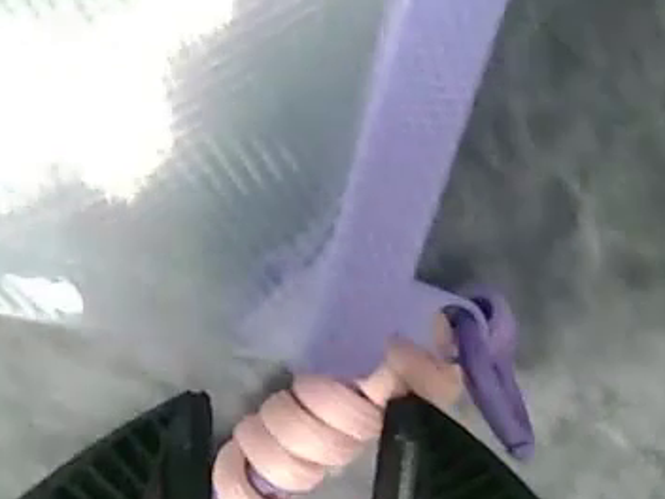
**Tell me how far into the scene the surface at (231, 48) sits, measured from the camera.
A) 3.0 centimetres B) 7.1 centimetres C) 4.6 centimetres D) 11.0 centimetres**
D)

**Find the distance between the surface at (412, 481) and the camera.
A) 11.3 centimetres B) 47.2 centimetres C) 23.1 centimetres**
A)

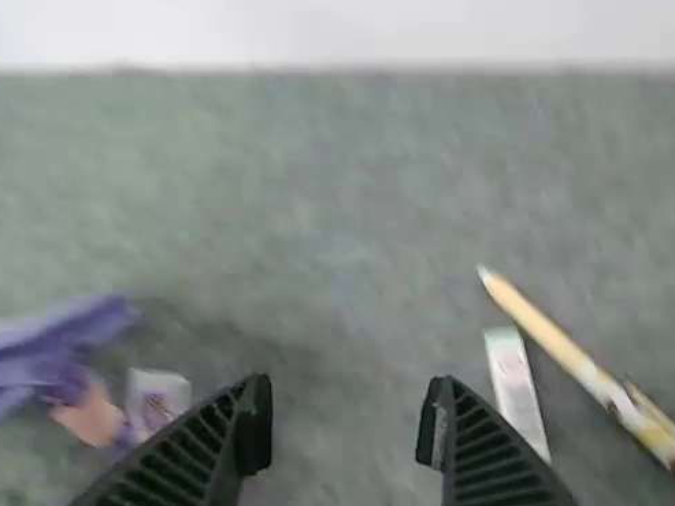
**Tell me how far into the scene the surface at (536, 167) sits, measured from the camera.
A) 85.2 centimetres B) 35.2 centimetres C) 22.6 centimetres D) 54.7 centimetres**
B)

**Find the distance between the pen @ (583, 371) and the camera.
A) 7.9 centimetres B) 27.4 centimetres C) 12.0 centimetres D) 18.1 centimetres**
B)

